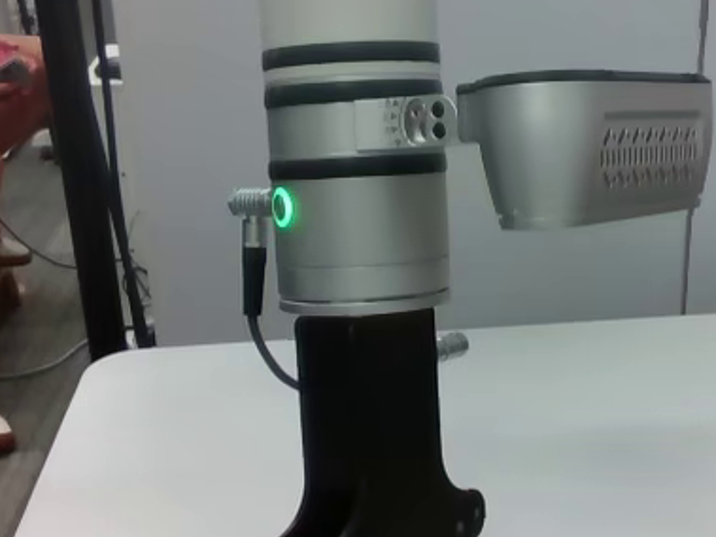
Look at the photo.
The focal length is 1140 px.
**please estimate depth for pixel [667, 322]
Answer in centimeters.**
69.4 centimeters

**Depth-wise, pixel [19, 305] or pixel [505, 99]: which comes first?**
pixel [505, 99]

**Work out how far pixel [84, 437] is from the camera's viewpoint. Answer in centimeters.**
61.4 centimeters

